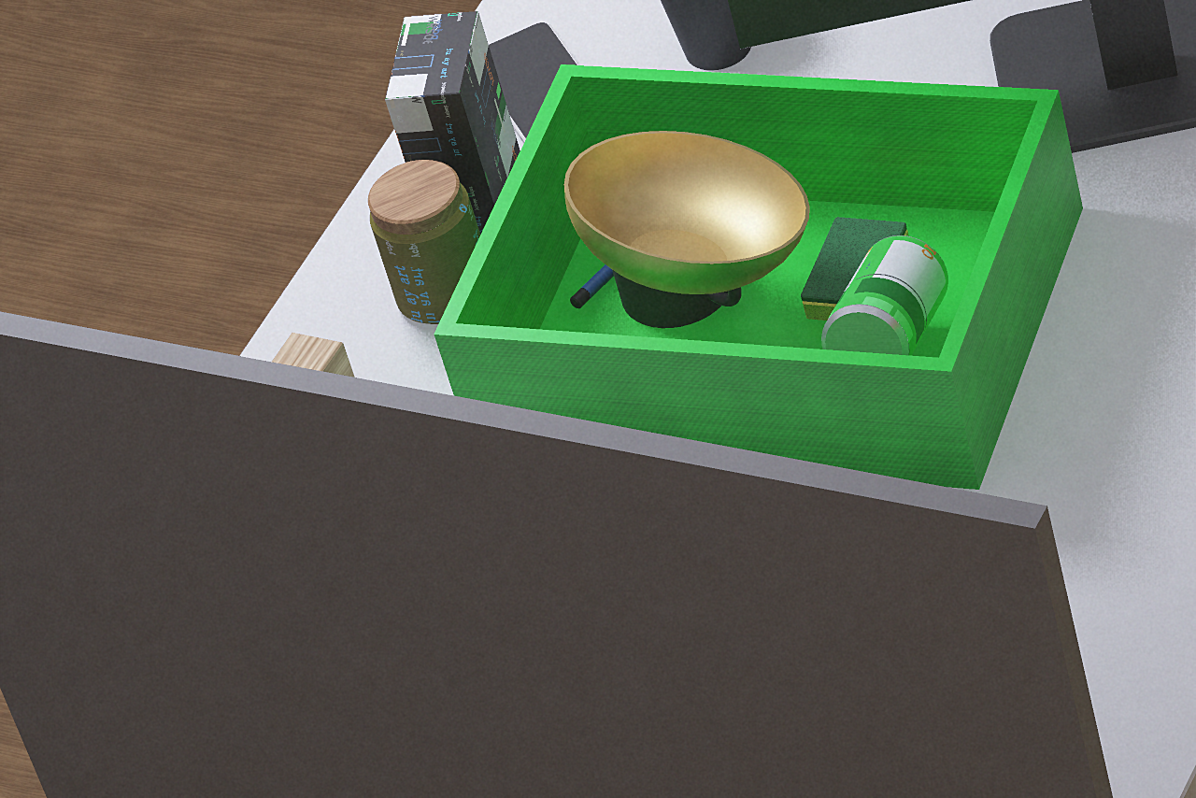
The spot at pixel [367, 149] or the jar at [422, 235], farther from camera? spot at pixel [367, 149]
Is the gap between the camera and the bowl at [685, 210] smaller than 2 metres? Reply YES or NO. NO
Give me the depth of the box at [452, 105]. (Unit: m) Just the number. 4.15
is the can at [889, 299] further away than 2 metres from cam
Reply YES or NO. YES
i need the depth for the spot at pixel [17, 575]
(Unit: m) Just the number. 3.89
How much is the distance from the box at [452, 105] to the can at [889, 299] in m? Just the number. 0.41
